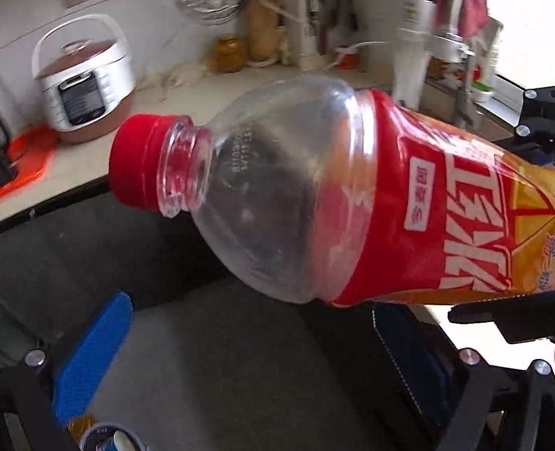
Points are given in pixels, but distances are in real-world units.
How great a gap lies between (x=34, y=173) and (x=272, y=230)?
32.45 inches

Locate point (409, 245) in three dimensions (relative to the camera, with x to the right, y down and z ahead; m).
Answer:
(0.032, 0.005, 0.069)

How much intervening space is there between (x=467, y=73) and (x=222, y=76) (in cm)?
76.0

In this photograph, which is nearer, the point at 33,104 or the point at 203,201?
the point at 203,201

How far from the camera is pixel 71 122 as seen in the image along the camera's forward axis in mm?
596

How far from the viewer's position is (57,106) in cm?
55.4

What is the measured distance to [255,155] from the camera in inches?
2.94

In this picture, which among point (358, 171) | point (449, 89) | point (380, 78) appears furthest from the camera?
point (380, 78)

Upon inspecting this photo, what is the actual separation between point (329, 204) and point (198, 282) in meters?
1.093

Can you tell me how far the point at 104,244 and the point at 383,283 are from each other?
90.8cm

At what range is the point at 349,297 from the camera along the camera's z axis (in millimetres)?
77

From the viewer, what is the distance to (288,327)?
108.8 cm

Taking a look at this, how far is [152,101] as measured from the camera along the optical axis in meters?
0.822

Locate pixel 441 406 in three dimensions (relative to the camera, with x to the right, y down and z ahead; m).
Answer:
(0.044, 0.047, 0.060)

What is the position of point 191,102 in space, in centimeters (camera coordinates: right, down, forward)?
(-24.6, -35.7, 80.0)

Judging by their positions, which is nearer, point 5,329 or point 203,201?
point 203,201

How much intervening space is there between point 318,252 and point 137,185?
0.175ft

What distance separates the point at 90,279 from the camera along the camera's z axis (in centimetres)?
86.4

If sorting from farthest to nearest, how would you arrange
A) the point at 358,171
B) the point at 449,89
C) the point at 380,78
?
the point at 380,78 > the point at 449,89 > the point at 358,171

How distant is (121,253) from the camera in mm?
850

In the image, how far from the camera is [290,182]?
7.2cm

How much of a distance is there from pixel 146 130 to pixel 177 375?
1095 mm
